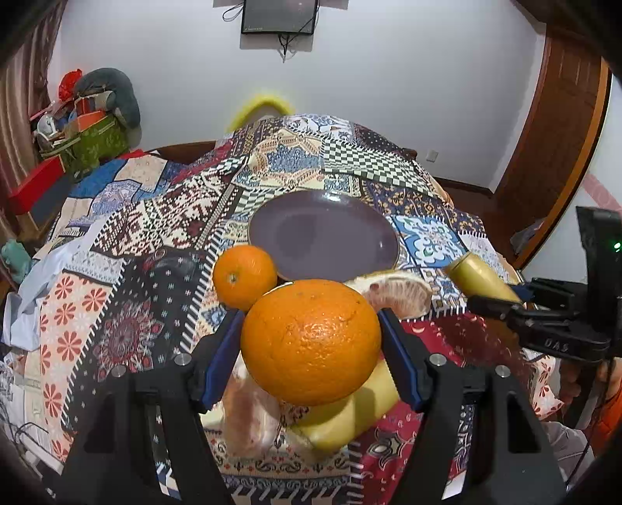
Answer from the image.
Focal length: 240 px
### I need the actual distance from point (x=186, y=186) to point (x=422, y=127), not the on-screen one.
I'd say 66.2 in.

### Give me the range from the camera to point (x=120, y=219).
I'd estimate 11.8 in.

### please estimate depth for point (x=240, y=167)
It's roughly 16.8 in from the lens.

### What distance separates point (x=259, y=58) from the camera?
Somewhere near 40.0 in.

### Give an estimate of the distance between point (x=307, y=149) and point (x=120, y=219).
About 17.2 in.

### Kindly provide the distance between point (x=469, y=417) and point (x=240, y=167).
Close to 19.8 in.

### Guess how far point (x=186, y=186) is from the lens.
13.5 in from the camera.

